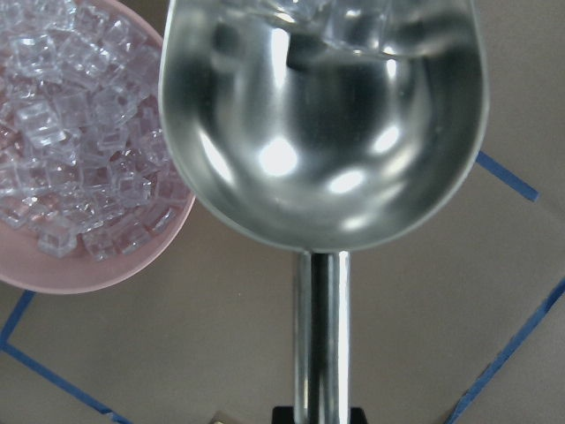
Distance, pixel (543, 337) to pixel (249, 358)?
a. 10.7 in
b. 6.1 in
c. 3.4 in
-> a
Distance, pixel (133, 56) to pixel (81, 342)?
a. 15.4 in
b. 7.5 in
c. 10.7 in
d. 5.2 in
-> c
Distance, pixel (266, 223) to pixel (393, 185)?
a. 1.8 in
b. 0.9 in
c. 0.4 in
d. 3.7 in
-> a
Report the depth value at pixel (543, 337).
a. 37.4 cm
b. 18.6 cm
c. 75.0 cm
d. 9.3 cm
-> a
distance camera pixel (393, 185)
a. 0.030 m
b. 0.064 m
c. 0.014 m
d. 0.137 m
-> d
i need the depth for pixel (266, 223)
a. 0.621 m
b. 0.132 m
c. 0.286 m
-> b
